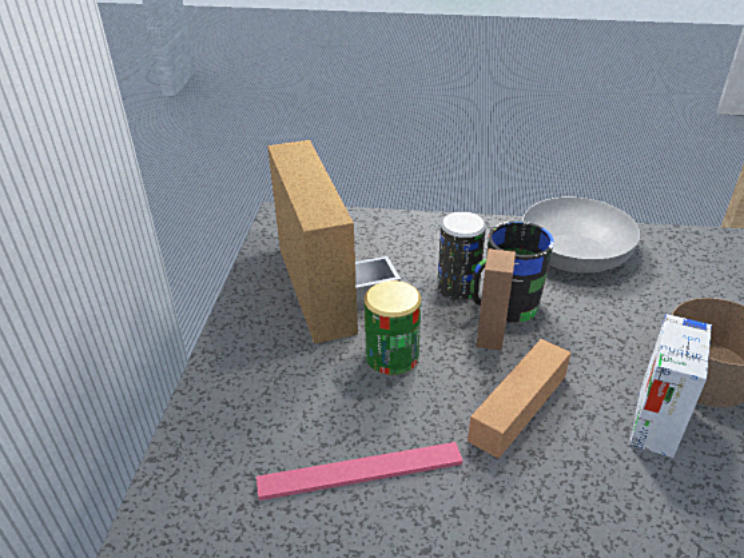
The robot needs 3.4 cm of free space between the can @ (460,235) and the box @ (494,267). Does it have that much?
Yes.
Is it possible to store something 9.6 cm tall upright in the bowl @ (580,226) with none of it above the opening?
No.
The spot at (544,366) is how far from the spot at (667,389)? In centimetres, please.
Around 16.1 cm.
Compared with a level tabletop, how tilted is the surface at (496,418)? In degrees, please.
Around 0°.
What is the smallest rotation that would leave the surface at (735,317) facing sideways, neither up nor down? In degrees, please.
Around 2°.
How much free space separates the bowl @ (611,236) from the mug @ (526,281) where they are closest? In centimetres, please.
Around 5.0 cm.
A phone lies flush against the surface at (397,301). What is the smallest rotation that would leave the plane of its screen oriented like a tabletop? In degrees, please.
Around 0°.
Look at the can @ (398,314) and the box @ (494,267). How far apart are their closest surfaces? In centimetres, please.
Around 8.4 cm.
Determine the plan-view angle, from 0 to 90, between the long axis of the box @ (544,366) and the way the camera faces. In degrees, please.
Around 39°.
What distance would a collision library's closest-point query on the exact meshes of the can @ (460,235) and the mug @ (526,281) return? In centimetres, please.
Around 0.9 cm.
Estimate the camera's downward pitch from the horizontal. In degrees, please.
Around 36°.
